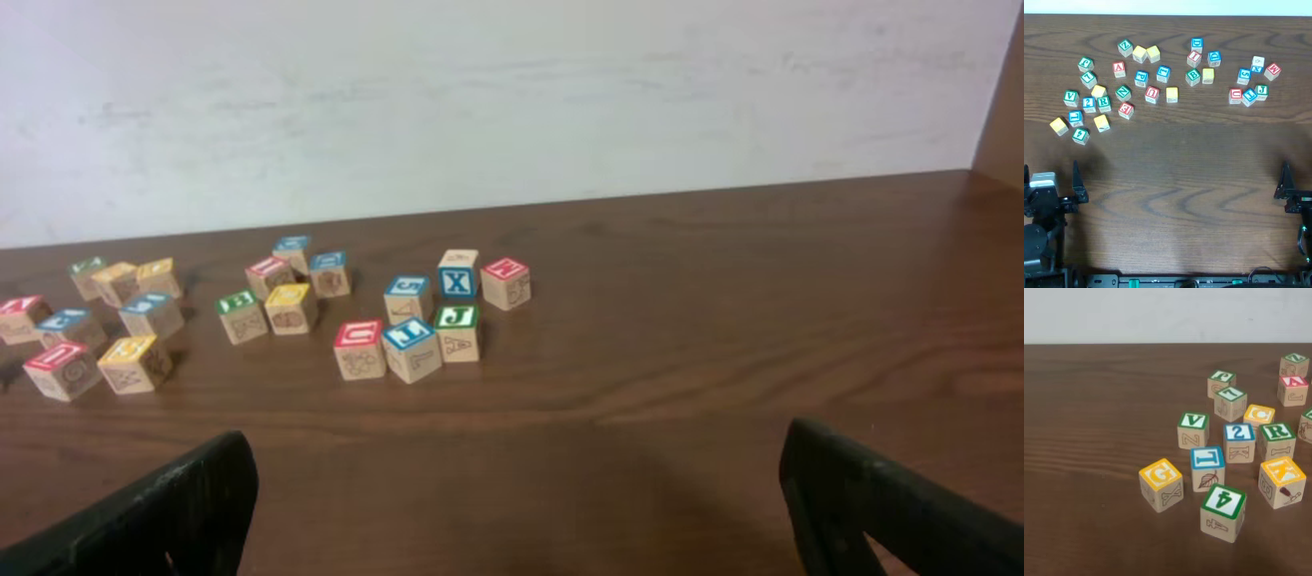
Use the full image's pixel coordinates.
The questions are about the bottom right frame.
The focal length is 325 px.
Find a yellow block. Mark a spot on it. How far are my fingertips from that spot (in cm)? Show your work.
Where the fingertips would meet: pixel (1172, 511), depth ~ 9.5 cm
Yellow block: pixel (1161, 481), depth ~ 28.3 cm
Ahead = object depth - fingertip depth = 28.3 - 9.5 = 18.8 cm
Right of the fingertips ~ -1.2 cm
Down from the fingertips ~ 4.0 cm
Total distance = sqrt(ahead**2 + right**2 + down**2) = sqrt(18.8**2 + (-1.2)**2 + 4.0**2) = 19.3 cm
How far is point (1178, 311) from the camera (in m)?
0.59
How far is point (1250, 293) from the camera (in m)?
0.56
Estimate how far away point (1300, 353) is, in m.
0.55
